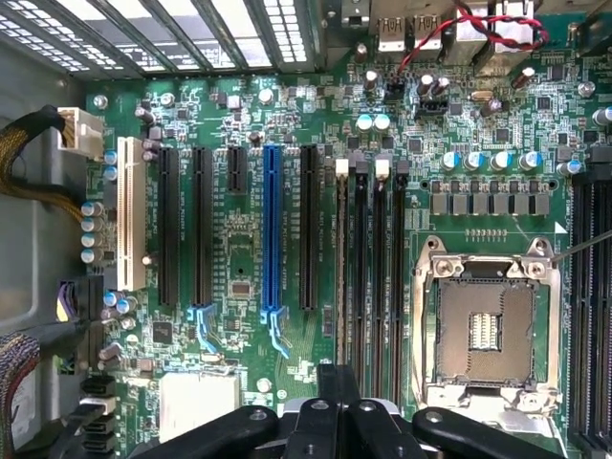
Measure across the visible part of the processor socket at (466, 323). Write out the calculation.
Actual size ≈ 7.8 cm
Edges: (412, 322), (559, 325)
Size in pixels = √((559 − 412)² + (325 − 322)²) = 147 px
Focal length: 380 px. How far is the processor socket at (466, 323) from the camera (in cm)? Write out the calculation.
Depth = focal length × actual size ÷ size in pixels = 380 × 7.8 ÷ 147 = 20.2 cm
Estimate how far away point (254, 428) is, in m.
0.087
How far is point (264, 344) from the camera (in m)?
0.217
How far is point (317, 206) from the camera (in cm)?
21.0
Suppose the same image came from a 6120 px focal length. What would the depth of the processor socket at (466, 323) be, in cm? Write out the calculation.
Depth = focal length × actual size ÷ size in pixels = 6120 × 7.8 ÷ 147 = 324.7 cm
